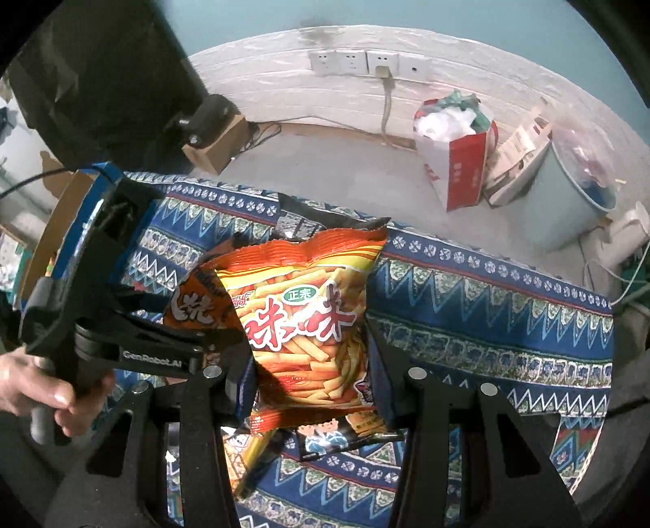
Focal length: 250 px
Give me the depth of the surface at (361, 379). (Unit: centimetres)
9.5 centimetres
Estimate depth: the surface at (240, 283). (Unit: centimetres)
10.1 centimetres
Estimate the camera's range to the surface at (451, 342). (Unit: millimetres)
181 millimetres
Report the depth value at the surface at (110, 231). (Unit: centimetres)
10.0 centimetres
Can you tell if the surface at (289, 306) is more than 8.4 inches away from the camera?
No
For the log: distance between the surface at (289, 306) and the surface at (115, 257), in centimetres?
10.2 centimetres
